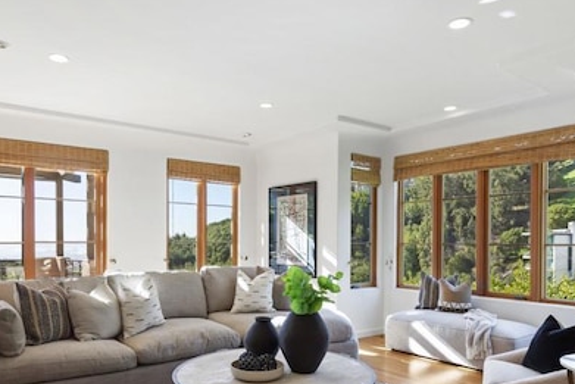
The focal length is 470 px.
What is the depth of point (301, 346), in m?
2.736
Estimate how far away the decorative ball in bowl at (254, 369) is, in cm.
258.4
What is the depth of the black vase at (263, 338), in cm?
276.2
